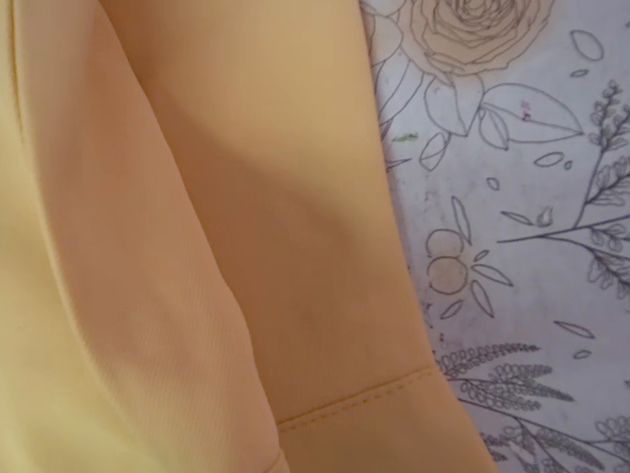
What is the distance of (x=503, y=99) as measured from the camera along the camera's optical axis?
0.141 metres

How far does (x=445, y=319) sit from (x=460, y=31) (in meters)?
0.077

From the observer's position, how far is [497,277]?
0.447ft

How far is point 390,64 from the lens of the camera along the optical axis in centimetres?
14.7

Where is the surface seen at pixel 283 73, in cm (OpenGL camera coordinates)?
(-1.1, 4.6, -14.6)

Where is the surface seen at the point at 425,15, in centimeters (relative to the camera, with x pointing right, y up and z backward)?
(3.0, 5.9, -14.7)

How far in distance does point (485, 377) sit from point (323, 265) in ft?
0.175

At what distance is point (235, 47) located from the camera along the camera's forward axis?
0.147m

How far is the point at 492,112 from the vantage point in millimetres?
141

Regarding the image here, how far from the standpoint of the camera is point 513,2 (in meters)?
0.144

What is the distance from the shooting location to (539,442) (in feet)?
0.427

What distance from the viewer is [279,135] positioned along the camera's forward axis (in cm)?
14.4

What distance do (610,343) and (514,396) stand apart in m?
0.026

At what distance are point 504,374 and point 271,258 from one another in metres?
0.072

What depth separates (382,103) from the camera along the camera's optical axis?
0.146 metres

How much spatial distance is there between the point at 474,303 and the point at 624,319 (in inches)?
1.36

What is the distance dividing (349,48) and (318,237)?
2.11 inches

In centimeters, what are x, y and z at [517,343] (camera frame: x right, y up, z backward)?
(5.4, -2.8, -13.4)
